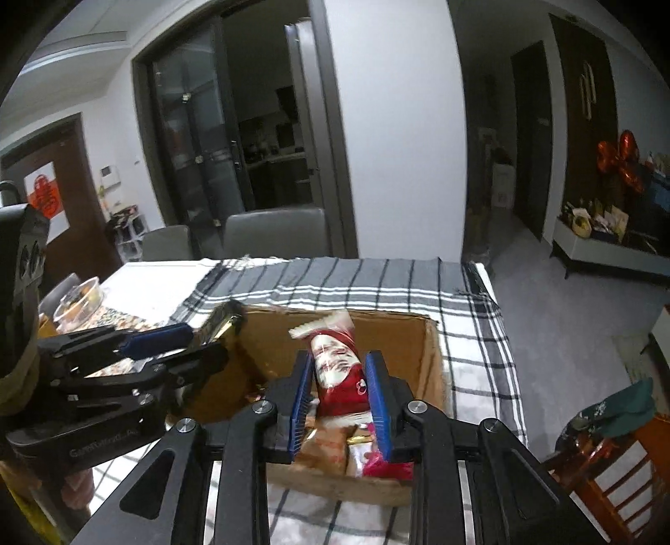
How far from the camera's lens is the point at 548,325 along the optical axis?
120.1cm

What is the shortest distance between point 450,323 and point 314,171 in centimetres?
141.1

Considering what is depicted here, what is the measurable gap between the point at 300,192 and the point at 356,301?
3.174 meters

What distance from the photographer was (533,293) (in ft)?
4.759

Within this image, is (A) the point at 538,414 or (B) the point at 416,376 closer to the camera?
(B) the point at 416,376

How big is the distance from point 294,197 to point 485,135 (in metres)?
2.766

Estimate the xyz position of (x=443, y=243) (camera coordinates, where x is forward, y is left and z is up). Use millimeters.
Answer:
(1323, -572, 247)

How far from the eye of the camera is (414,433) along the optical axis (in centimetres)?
7.1

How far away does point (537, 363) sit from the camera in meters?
1.033

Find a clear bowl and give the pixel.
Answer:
[80, 298]

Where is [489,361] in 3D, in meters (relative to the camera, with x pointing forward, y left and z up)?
(0.330, -0.226, -0.109)

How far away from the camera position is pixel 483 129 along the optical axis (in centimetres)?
250.5

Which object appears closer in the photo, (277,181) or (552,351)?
(552,351)

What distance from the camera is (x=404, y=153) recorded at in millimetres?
1094

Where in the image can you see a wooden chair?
[607,474]

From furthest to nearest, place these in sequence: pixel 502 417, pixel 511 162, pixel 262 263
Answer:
pixel 511 162, pixel 262 263, pixel 502 417

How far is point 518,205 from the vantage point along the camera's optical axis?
2.489 metres

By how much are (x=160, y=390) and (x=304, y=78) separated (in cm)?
166.8

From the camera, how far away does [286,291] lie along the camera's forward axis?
552mm
